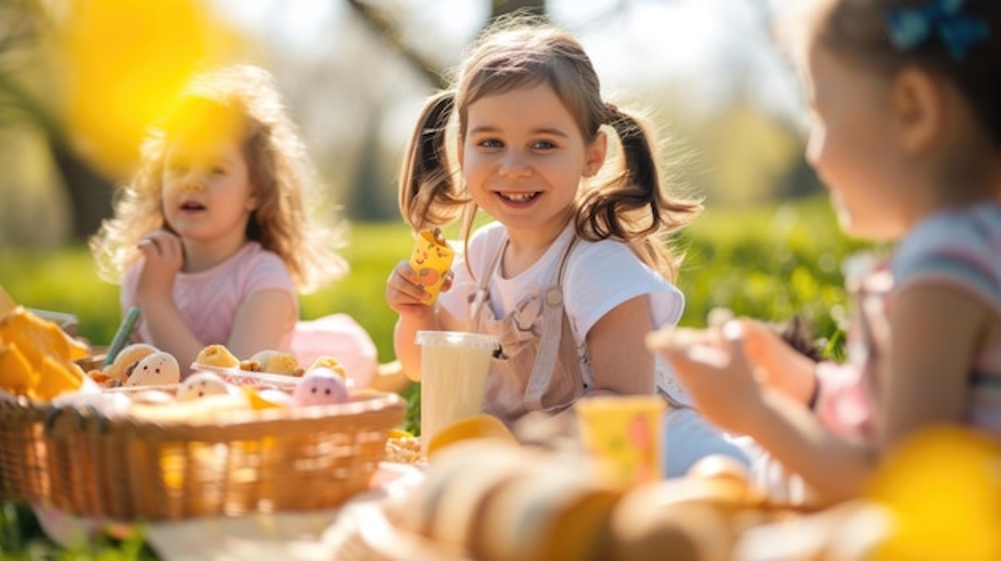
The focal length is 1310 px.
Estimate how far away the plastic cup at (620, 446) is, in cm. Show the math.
Edges: (575, 408), (666, 408)
Physical size ≈ 13.4 cm
Apparent size = 666 − 575 = 91 px
Distance = focal length × physical size / apparent size = 1310 × 13.4 / 91 = 192.9 cm
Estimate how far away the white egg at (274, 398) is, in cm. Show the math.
Edges: (260, 390), (293, 405)
Physical size ≈ 7.5 cm
Apparent size = √((293 − 260)² + (405 − 390)²) = 36 px
Distance = focal length × physical size / apparent size = 1310 × 7.5 / 36 = 272.9 cm
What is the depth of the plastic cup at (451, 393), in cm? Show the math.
Edges: (420, 331), (426, 455)
Physical size ≈ 28.4 cm
Apparent size = √((426 − 420)² + (455 − 331)²) = 124 px
Distance = focal length × physical size / apparent size = 1310 × 28.4 / 124 = 300.0 cm
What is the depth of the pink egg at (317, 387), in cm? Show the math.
Edges: (293, 392), (347, 392)
Physical size ≈ 10.6 cm
Apparent size = 347 − 293 = 54 px
Distance = focal length × physical size / apparent size = 1310 × 10.6 / 54 = 257.1 cm
